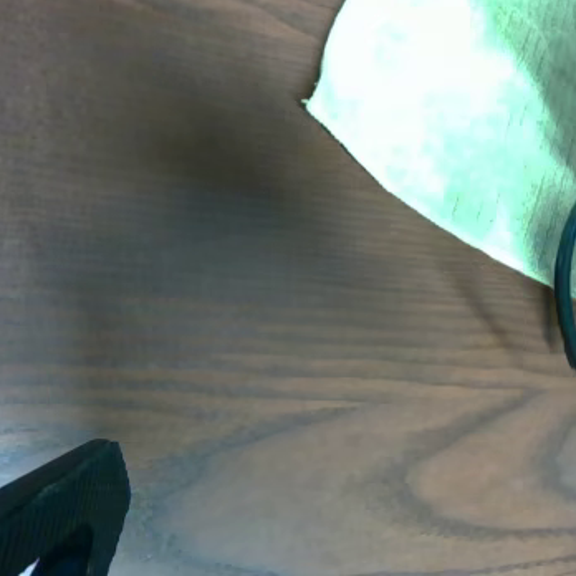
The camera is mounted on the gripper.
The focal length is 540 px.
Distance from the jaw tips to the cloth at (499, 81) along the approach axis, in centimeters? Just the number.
27.3
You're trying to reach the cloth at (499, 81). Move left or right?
right
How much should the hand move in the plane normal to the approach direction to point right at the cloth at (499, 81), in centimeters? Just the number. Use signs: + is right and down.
(7.9, -3.7)
